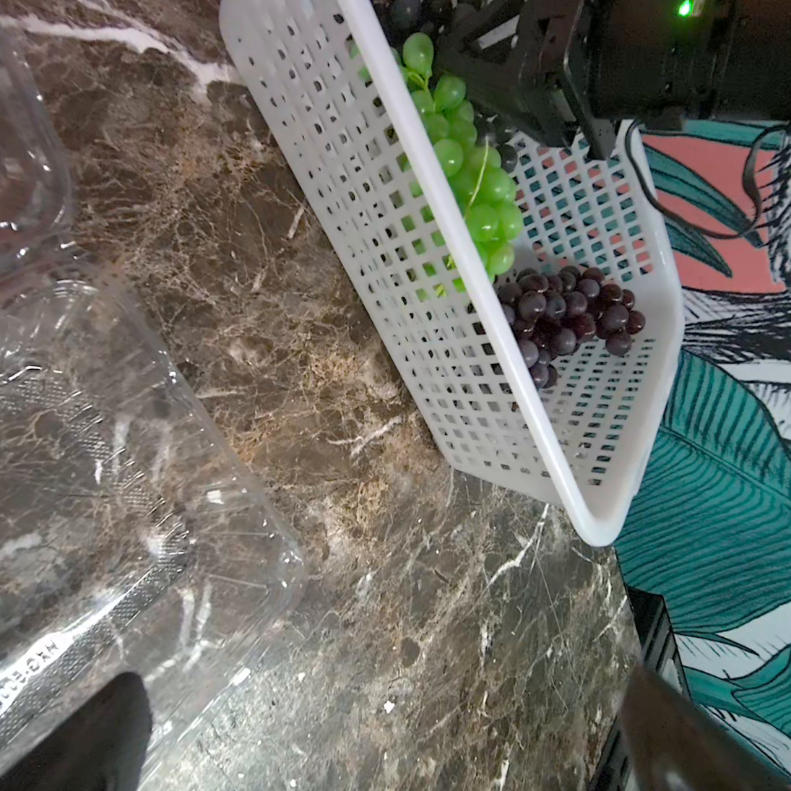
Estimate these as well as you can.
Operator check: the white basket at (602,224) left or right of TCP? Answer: Right, no doubt.
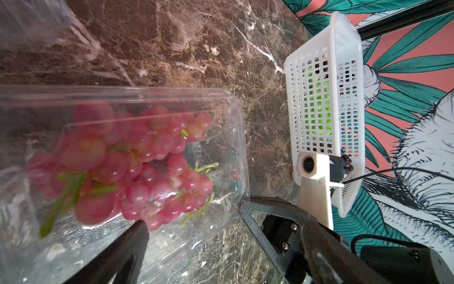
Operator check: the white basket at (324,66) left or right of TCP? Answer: Right, no doubt.
